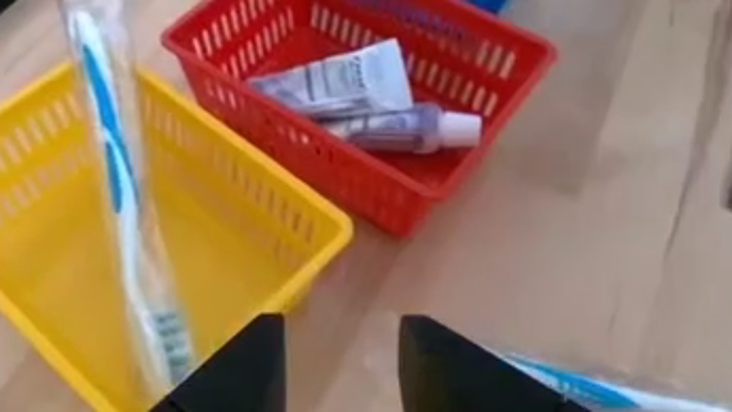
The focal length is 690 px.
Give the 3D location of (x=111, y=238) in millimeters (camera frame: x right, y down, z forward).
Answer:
(-100, 13, 260)

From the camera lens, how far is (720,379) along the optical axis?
12.06 inches

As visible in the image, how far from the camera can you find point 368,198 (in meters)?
0.311

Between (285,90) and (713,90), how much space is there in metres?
0.244

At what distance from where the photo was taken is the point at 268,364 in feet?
0.279

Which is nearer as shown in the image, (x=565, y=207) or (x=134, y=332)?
(x=134, y=332)

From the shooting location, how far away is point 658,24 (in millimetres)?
439

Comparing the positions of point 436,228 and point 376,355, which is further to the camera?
point 436,228

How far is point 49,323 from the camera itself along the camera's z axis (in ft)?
0.913

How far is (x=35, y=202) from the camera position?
0.303 m

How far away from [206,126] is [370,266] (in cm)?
9.8

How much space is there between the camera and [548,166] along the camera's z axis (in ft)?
1.196

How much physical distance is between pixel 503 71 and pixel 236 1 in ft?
0.448

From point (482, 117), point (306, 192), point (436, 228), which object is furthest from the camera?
point (482, 117)

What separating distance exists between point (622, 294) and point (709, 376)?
48 mm

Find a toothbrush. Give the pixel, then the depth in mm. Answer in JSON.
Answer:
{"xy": [119, 162], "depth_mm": 252}

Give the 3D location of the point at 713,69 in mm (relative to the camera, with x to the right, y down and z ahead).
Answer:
(197, -78, 420)

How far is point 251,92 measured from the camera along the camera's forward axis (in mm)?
301
